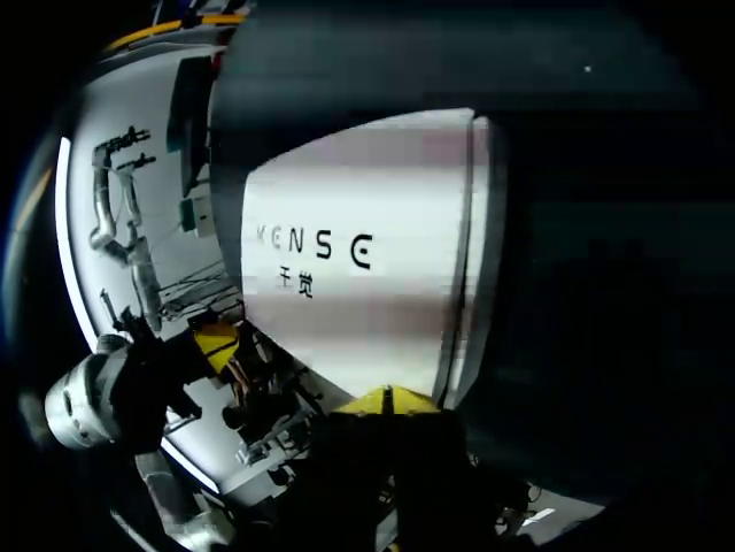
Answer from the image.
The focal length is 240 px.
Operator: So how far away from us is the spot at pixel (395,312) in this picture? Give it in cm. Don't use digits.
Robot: Ten centimetres
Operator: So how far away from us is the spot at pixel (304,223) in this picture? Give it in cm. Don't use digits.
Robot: Thirteen centimetres
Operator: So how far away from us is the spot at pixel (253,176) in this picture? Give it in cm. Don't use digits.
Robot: Seventeen centimetres
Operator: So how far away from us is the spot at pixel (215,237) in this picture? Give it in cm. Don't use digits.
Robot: Two hundred twenty-four centimetres
